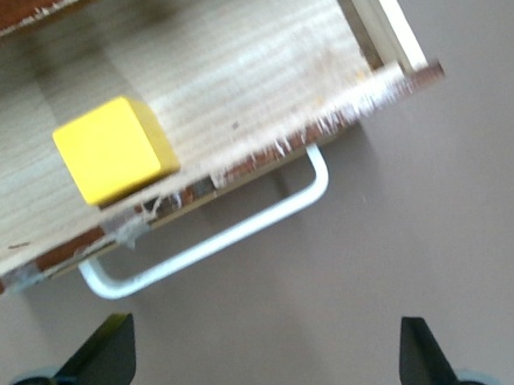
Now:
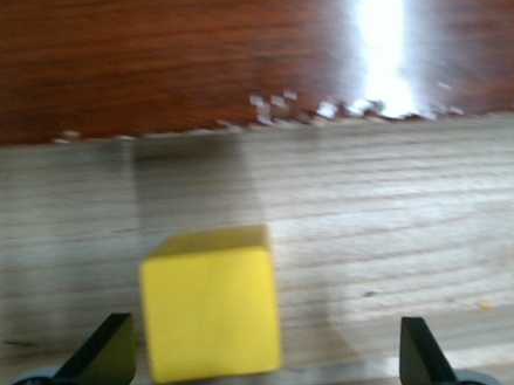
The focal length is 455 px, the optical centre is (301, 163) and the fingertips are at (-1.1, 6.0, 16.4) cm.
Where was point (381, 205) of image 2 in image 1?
[218, 63]
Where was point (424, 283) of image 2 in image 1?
[270, 105]
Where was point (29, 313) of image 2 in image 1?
[20, 222]
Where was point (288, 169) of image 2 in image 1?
[147, 64]
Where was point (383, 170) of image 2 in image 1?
[209, 39]
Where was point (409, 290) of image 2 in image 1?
[262, 114]
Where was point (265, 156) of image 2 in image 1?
[128, 59]
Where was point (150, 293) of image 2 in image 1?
[62, 150]
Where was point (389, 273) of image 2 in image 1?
[243, 107]
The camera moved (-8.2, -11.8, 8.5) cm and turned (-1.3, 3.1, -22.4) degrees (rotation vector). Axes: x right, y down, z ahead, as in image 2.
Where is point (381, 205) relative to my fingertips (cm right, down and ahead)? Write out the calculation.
Same point in image 1: (218, 63)
Lens distortion: small
Corrected for the turn = (218, 63) rotated by (1.3, -3.1, 22.4) degrees = (240, 22)
Disparity in y = 22 - 205 = -183 px
Pixels from centre = 22 - 163 = -141 px
Depth = (focal length * move down - pixels from centre * move ahead) / disparity = (455 * (-11.8) - (-141) * 8.5) / (-183) = (-5369 - (-1198.5)) / (-183) = -4170.5 / (-183) = 22.8 cm
Right of the camera = (x - centre x) * depth / focal length = (381 - 301) * 22.8 / 455 = 4.0 cm
Down from the camera = (y - centre y) * depth / focal length = (205 - 163) * 22.8 / 455 = 2.1 cm
Offset = (right, down, depth) - fingertips = (4.0, 2.1, 22.8) - (-1.1, 6.0, 16.4) = (5.1, -3.9, 6.4) cm
If I closed now, would that point be between the fingertips? no
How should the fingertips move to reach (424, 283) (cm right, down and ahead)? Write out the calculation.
Same point in image 1: (270, 105)
Lens distortion: small
Corrected for the turn = (270, 105) rotated by (1.3, -3.1, 22.4) degrees = (272, 82)
Disparity in y = 82 - 283 = -201 px
Pixels from centre = 82 - 163 = -81 px
Depth = (focal length * move down - pixels from centre * move ahead) / disparity = (455 * (-11.8) - (-81) * 8.5) / (-201) = (-5369 - (-688.5)) / (-201) = -4680.5 / (-201) = 23.3 cm
Right of the camera = (x - centre x) * depth / focal length = (424 - 301) * 23.3 / 455 = 6.3 cm
Down from the camera = (y - centre y) * depth / focal length = (283 - 163) * 23.3 / 455 = 6.1 cm
Offset = (right, down, depth) - fingertips = (6.3, 6.1, 23.3) - (-1.1, 6.0, 16.4) = (7.4, 0.1, 6.9) cm
If I closed now, would that point be between the fingertips? no
